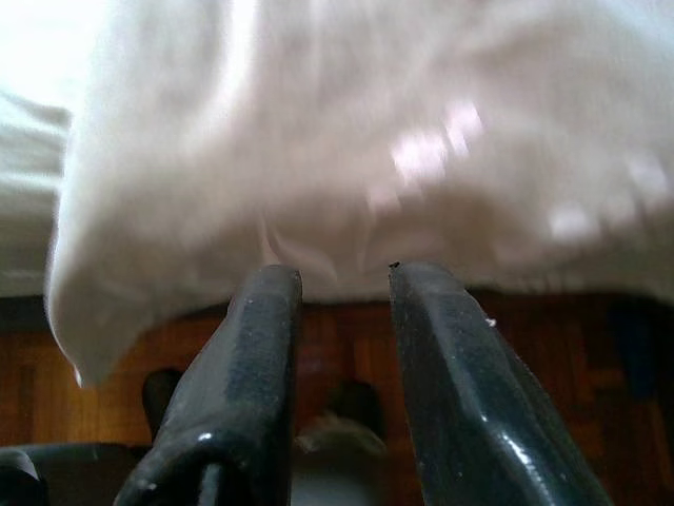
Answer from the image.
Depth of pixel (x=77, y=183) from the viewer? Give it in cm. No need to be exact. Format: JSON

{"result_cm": 18}

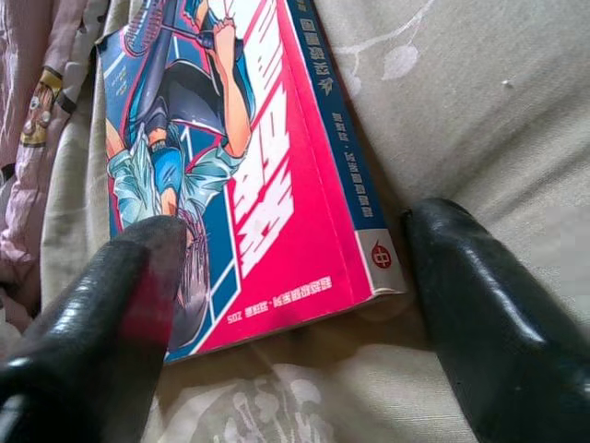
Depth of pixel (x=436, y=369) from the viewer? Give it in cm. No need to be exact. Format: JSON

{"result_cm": 8}

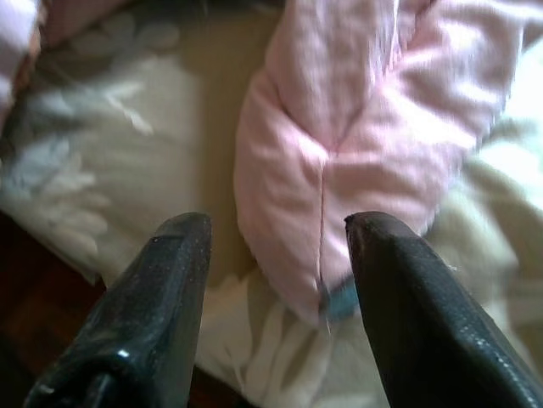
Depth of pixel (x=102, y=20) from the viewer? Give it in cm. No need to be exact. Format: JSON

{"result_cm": 18}

